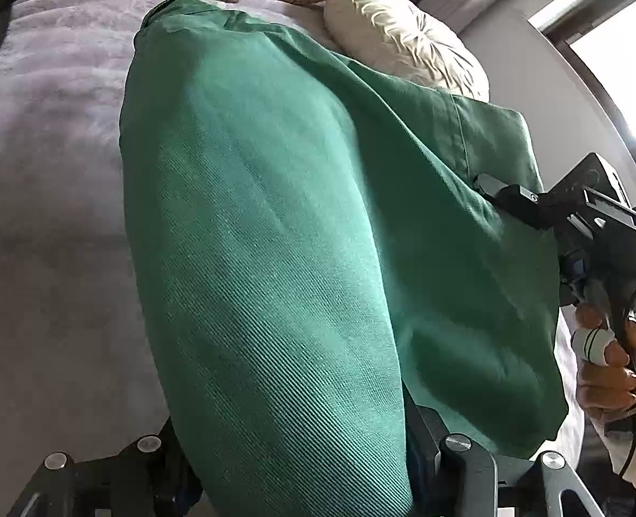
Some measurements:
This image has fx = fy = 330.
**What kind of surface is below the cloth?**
A soft, greyish fabric surface, like a bed or sofa.

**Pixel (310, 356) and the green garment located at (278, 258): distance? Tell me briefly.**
Straight line: 2.6 cm.

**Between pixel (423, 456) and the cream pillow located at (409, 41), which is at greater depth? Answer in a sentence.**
That's the cream pillow located at (409, 41).

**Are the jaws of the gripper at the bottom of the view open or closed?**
The gripper's jaws look open, with one on each side of the view.

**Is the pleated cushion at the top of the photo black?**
No, it is cream or off-white.

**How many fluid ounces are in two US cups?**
Two US cups hold 16 US fluid ounces.

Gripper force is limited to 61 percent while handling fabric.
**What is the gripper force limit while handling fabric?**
The gripper force limit is 61 percent.

